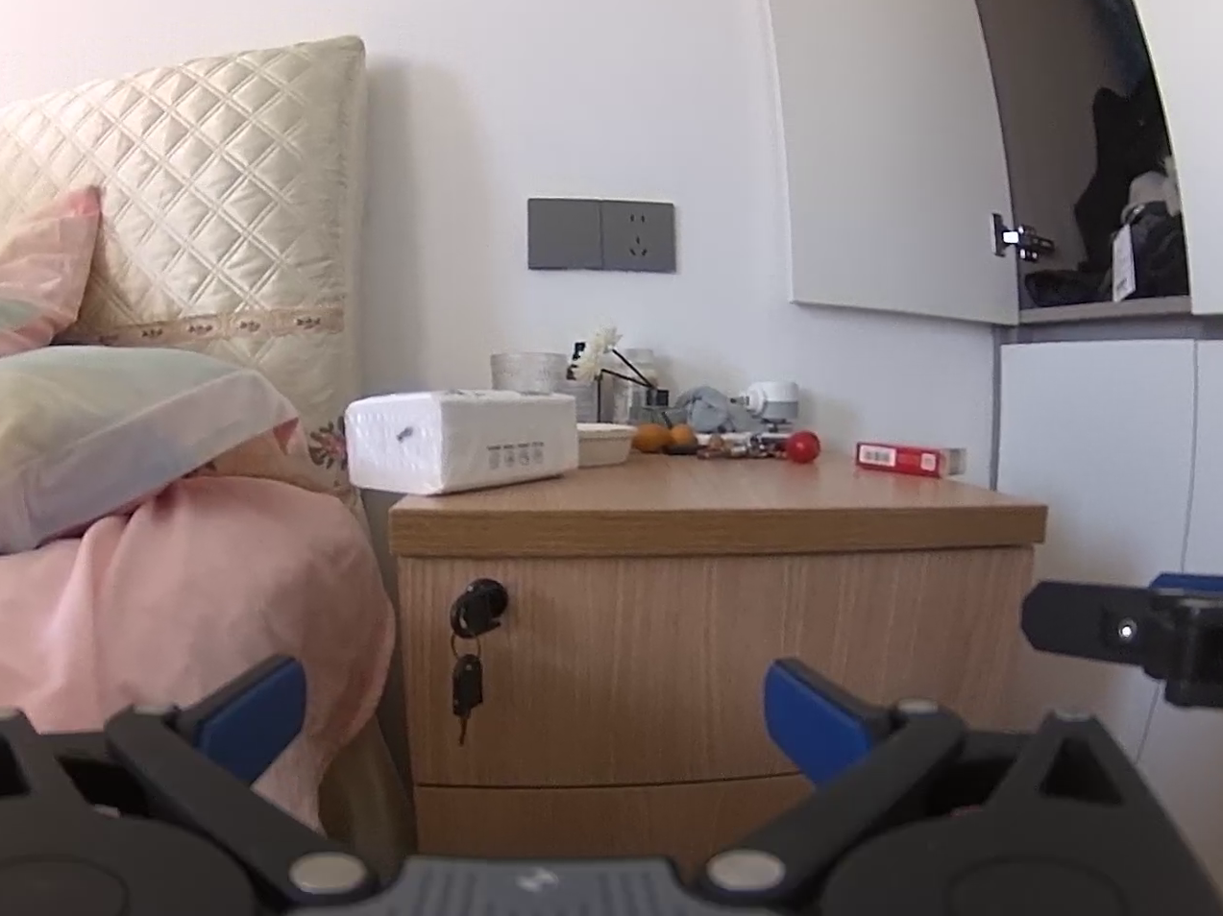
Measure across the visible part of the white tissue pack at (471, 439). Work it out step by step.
True size ≈ 15.6 cm
Opposite edges: (347, 449), (577, 432)
Size in pixels = sqrt((577 - 347)^2 + (449 - 432)^2) = 231 px
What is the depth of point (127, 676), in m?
0.242
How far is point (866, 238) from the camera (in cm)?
77.0
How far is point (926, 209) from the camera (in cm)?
76.3
